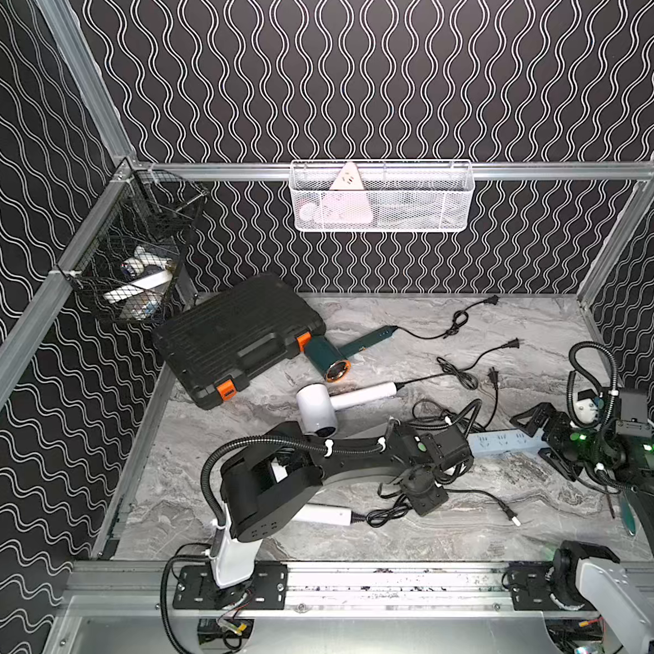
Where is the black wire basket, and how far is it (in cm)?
(125, 265), 85.4 cm
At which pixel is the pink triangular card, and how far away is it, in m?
(346, 201), 0.874 m
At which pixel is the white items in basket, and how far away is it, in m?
(148, 276), 0.775 m
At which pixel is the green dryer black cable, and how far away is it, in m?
(460, 317), 1.174 m
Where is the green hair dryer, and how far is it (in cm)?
(332, 361), 99.4 cm
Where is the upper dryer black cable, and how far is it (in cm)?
(464, 375), 103.7 cm
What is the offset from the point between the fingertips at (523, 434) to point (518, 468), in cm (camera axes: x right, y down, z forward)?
2.7, 9.7, 10.3
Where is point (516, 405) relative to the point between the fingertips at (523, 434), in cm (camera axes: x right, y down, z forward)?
6.1, -2.3, 20.2
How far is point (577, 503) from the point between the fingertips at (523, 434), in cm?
21.4
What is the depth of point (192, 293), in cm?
124.6
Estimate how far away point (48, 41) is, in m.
0.721
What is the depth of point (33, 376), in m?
0.685
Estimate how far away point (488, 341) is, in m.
1.125
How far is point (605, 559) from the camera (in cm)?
65.2
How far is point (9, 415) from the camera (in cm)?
63.6
